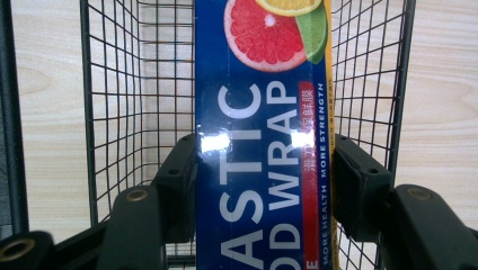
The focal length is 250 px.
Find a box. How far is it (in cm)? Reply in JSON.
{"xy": [264, 128], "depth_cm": 7.5}
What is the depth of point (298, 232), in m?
0.07
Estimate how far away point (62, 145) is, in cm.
18.0
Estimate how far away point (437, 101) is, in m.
0.21
